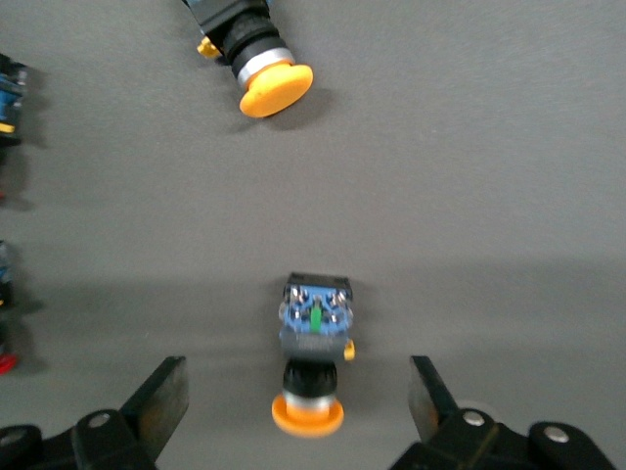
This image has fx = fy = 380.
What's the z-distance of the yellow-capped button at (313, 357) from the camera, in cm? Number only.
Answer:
19.4
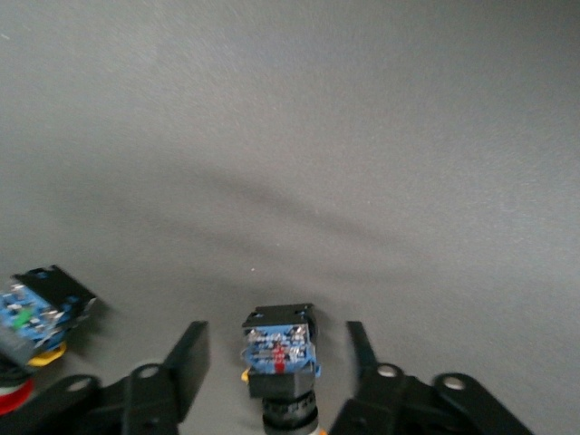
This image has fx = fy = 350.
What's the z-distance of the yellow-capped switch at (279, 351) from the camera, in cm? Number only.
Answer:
16.9
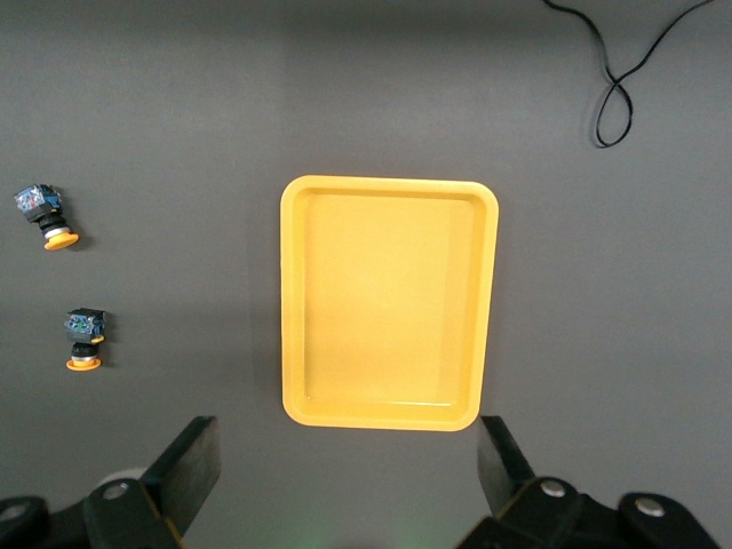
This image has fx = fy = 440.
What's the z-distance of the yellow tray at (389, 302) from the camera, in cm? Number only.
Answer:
58.8
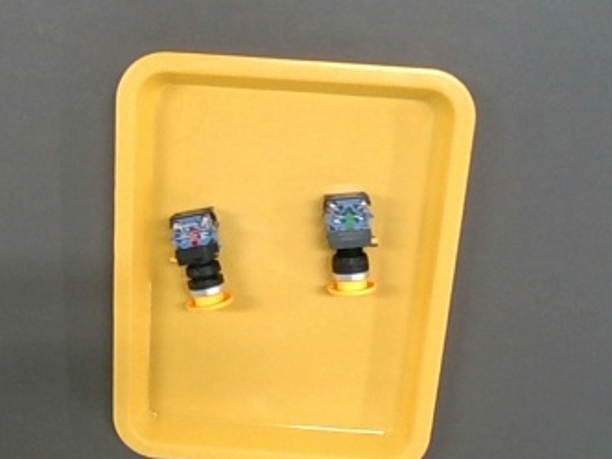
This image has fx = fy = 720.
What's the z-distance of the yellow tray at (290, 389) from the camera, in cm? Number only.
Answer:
60.9
